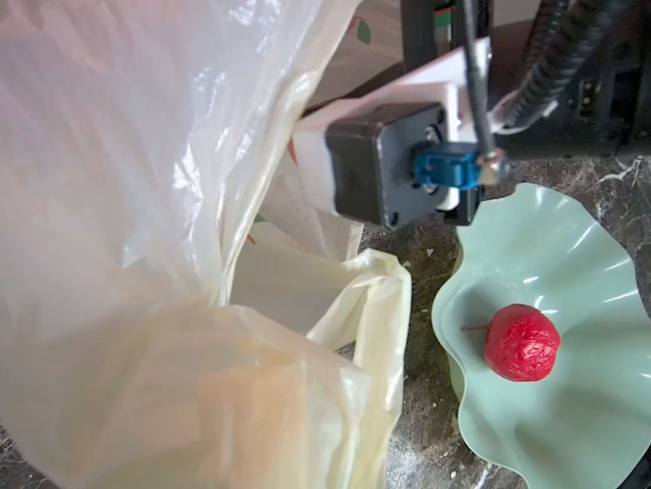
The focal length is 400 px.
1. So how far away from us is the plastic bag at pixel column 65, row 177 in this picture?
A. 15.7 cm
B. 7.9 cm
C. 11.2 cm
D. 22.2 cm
B
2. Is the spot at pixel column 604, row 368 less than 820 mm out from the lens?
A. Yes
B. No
A
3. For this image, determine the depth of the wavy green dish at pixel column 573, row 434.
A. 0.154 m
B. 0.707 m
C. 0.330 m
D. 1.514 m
C
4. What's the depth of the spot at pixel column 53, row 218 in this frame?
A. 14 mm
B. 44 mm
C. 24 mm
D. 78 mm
D
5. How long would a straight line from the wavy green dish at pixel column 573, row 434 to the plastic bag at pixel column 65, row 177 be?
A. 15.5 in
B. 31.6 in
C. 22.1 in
A
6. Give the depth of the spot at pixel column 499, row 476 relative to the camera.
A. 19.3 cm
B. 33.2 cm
B
